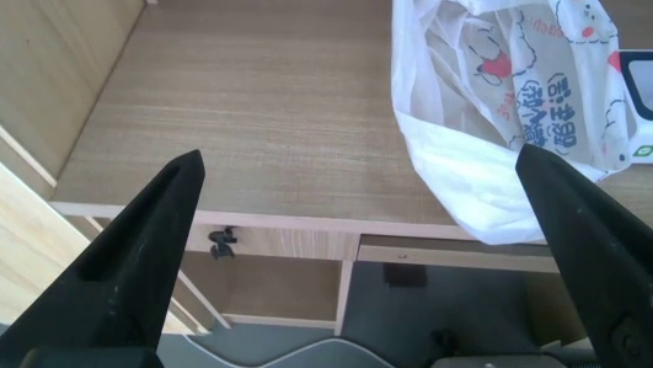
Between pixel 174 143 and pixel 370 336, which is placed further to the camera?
pixel 370 336

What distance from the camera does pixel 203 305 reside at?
2.991 feet

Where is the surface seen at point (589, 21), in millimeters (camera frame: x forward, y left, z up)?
(424, -280, 173)

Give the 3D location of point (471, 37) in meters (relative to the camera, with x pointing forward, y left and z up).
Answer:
(0.540, -0.196, 0.198)

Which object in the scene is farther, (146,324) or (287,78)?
(287,78)

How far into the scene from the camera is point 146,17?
1.837 feet

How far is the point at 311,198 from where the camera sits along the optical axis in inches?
16.12

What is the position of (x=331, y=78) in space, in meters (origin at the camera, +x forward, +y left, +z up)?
(0.506, -0.006, 0.133)

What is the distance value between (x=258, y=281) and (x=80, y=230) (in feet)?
1.785

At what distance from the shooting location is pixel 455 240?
0.487 meters

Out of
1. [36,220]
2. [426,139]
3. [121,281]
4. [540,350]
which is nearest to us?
[121,281]

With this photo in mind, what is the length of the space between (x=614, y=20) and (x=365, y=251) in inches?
19.70

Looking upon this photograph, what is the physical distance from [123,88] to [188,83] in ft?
0.259

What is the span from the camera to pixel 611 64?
39.5cm

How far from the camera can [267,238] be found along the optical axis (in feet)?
1.581

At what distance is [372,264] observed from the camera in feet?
3.693

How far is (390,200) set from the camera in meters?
0.412

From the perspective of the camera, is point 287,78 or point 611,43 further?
point 287,78

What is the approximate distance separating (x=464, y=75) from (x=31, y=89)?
0.473 meters

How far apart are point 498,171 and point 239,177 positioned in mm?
249

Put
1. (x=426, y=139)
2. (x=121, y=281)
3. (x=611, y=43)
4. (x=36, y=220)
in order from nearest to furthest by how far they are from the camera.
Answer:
(x=121, y=281) → (x=426, y=139) → (x=611, y=43) → (x=36, y=220)

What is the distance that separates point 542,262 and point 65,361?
0.539 meters

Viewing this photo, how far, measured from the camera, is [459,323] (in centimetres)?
105.2
